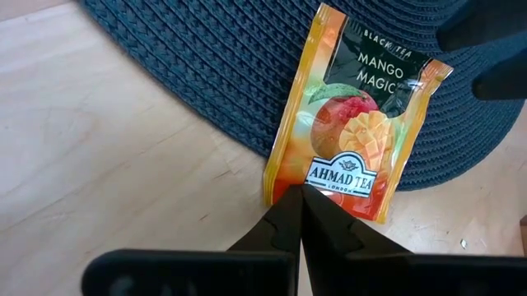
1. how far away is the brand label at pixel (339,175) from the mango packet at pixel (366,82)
About 3.9 cm
